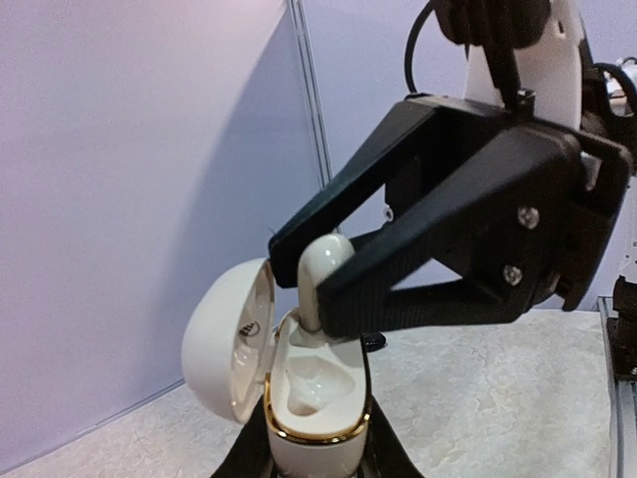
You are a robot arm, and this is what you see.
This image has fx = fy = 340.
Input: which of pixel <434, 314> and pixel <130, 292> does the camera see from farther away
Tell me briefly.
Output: Pixel <130, 292>, it's more distant.
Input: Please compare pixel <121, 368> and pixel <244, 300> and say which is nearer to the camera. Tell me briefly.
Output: That would be pixel <244, 300>.
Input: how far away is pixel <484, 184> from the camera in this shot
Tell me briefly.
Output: The depth is 2.9 in.
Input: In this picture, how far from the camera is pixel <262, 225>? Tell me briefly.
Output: Approximately 32.3 in.
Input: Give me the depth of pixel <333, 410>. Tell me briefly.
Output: Roughly 2.5 in.
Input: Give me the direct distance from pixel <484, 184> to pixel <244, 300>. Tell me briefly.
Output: I get 2.5 in.
